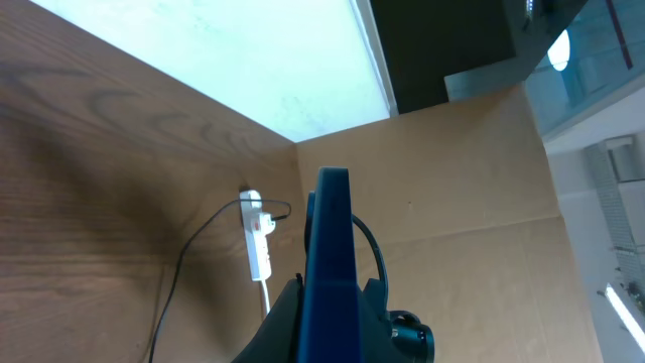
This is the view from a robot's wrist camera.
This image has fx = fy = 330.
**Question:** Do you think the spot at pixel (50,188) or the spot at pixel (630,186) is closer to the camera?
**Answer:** Pretty sure it's the spot at pixel (50,188).

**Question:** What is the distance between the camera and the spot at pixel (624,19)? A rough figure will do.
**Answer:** Roughly 244 cm.

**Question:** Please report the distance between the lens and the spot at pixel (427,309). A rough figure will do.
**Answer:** 102 cm, roughly.

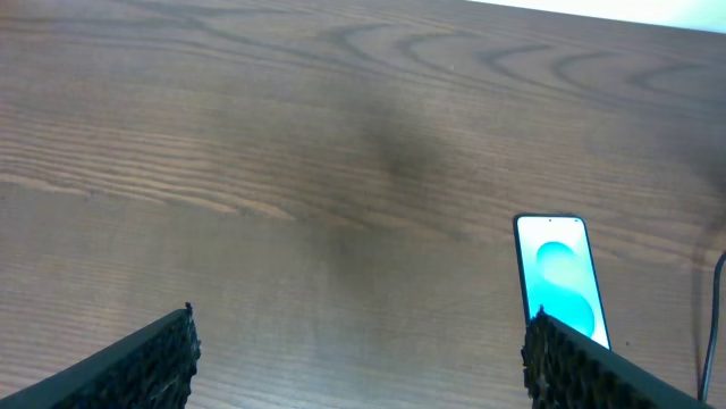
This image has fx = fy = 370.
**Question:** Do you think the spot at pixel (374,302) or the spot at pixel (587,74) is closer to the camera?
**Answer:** Pretty sure it's the spot at pixel (374,302).

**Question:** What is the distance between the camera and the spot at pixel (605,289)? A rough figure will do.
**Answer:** Roughly 37 cm.

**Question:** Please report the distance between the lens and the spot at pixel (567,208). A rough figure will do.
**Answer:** 40 cm, roughly.

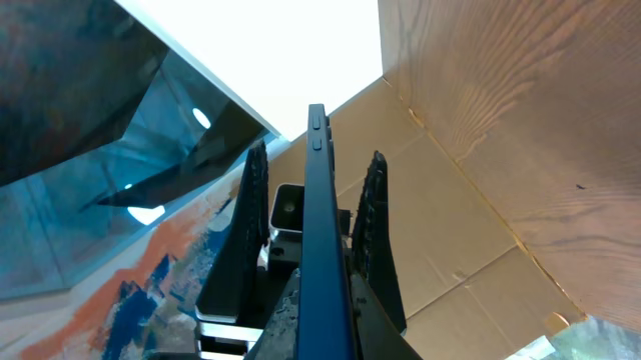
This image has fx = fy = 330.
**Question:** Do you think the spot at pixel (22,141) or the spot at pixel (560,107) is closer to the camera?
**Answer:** Pretty sure it's the spot at pixel (560,107).

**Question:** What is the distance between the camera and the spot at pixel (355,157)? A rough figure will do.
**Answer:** Roughly 97 cm.

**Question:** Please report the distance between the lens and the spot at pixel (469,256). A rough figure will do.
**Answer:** 87 cm, roughly.

